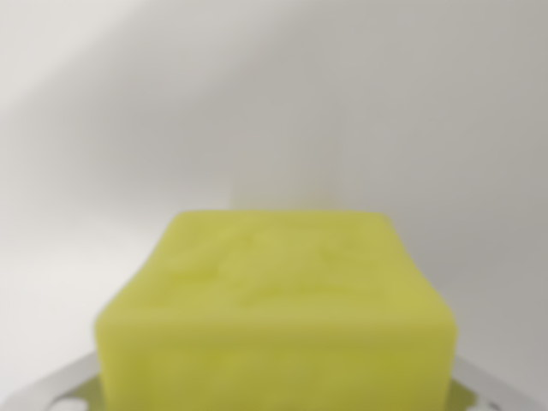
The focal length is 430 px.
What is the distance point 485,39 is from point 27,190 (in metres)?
0.132

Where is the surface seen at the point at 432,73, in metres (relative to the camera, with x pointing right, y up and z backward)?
(0.040, 0.035, -0.115)

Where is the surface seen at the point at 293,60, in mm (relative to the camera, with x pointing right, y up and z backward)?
(3, 39, -114)

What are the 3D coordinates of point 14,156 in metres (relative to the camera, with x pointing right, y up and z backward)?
(-0.075, 0.014, -0.123)

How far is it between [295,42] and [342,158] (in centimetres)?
3.3

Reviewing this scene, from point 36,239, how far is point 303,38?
0.317ft

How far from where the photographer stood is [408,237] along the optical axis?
12.9 cm

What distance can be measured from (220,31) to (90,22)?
0.034m

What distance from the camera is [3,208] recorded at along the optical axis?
0.419ft

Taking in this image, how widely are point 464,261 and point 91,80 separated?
4.64 inches

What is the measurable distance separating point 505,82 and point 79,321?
5.64 inches

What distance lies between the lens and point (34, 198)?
127 mm

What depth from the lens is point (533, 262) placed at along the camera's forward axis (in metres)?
0.131

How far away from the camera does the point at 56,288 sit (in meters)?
0.135

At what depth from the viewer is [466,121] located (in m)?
0.119

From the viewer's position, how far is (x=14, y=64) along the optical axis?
11.6 cm

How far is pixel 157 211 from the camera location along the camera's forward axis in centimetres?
12.7

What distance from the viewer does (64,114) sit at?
0.119m
